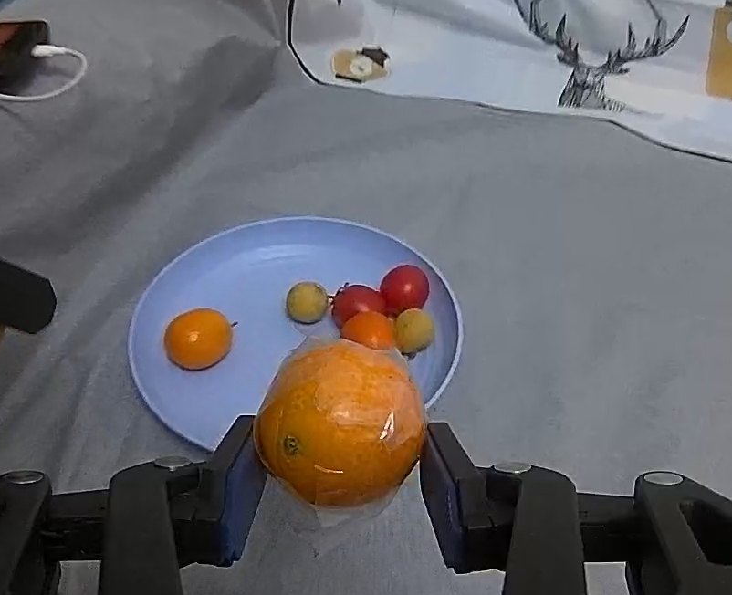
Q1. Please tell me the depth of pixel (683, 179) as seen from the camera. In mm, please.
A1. 517 mm.

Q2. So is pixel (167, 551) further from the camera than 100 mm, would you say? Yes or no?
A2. No.

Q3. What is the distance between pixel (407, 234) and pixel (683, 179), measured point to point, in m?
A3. 0.241 m.

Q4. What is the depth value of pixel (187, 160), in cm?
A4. 53.3 cm.

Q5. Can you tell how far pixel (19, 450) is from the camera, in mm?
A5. 350 mm.

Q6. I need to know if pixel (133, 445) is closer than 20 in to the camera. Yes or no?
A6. Yes.

